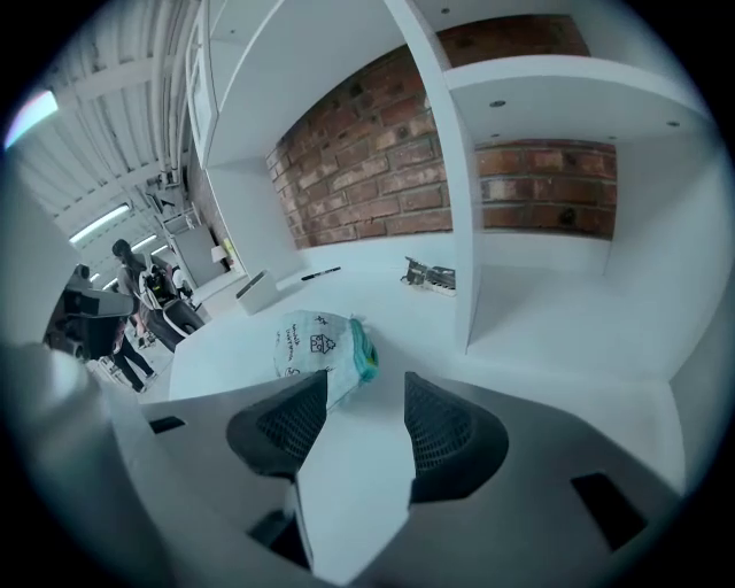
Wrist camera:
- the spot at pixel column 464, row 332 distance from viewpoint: 172 mm.
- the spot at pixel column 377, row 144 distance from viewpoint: 385 mm.
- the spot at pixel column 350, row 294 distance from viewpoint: 396 mm.
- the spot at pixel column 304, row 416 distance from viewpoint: 72 mm.
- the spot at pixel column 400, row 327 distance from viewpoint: 255 mm.
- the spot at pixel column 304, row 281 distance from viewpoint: 564 mm.
